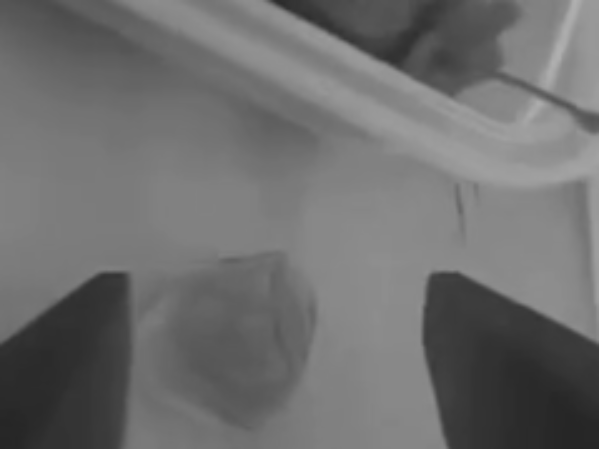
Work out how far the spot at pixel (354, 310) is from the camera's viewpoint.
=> 6.1 inches
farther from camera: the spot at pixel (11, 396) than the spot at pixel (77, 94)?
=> no
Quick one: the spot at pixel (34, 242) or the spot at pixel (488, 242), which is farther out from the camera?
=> the spot at pixel (488, 242)
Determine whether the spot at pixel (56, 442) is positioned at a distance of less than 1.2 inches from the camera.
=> no
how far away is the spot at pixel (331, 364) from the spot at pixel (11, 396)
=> 3.6 inches
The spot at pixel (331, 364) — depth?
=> 6.0 inches
